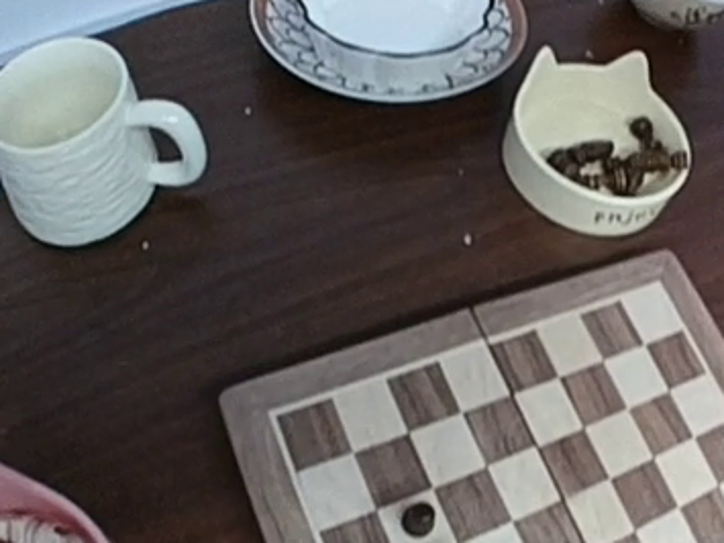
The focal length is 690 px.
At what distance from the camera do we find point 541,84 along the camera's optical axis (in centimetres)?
45.8

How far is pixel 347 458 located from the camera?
328 mm

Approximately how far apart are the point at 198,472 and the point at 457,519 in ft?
0.45

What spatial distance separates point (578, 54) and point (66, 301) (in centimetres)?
42.8

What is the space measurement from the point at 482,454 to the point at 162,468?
0.17 metres

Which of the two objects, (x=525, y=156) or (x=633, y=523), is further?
(x=525, y=156)

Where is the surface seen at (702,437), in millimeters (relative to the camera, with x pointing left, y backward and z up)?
(-187, -339, -92)

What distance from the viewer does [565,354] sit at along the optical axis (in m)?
0.36

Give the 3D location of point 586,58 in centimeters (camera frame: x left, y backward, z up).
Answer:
(-18.0, -52.8, 17.9)

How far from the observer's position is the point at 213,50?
19.90 inches

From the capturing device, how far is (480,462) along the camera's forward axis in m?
0.33

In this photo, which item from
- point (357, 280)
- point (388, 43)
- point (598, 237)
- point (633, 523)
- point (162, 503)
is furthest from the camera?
point (388, 43)

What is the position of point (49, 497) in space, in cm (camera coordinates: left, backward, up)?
(15.1, -29.3, -10.2)

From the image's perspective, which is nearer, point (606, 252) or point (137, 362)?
point (137, 362)

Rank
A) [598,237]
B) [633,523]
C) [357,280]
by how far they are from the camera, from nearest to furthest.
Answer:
[633,523] → [357,280] → [598,237]

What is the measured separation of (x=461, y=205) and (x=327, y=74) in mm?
125

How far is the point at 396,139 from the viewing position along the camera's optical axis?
46.7 centimetres

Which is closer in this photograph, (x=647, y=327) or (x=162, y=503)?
(x=162, y=503)

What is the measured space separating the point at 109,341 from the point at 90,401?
0.04 meters

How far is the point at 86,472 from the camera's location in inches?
13.42

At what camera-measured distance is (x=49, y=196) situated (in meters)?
0.37

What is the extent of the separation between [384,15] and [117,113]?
236mm

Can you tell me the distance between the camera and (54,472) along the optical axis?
33.9 centimetres
